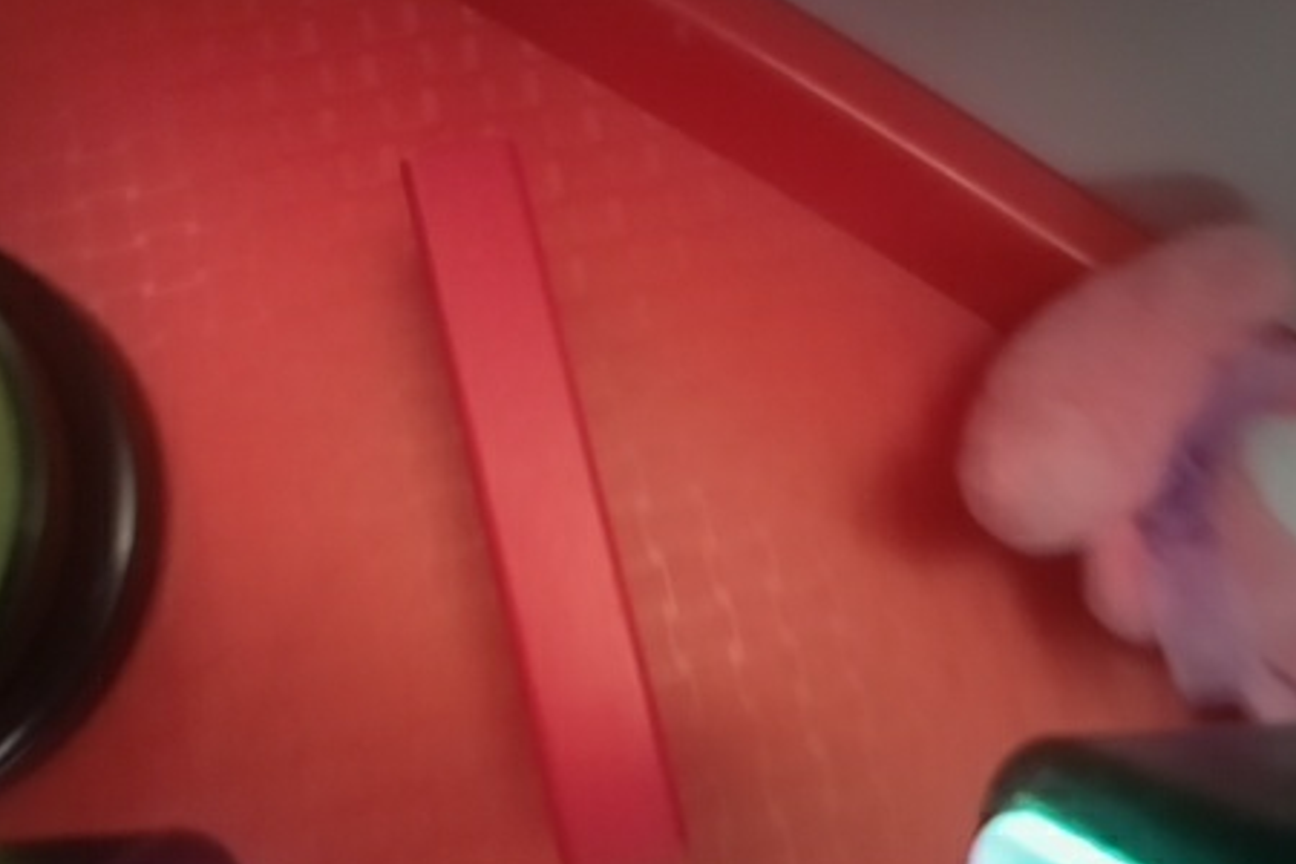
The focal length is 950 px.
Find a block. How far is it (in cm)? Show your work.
Pixel: (540, 511)
Opposite edges: (487, 522), (597, 496)
Span in pixels = sqrt((597 - 487)^2 + (522 - 496)^2) = 113 px
Physical span ≈ 1.3 cm
Depth = focal length * physical span / span in pixels = 950 * 1.3 / 113 = 10.9 cm
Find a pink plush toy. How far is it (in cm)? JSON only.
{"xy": [1188, 465], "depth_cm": 12.5}
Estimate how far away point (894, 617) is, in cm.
14.4
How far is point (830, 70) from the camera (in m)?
0.137
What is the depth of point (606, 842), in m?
0.106
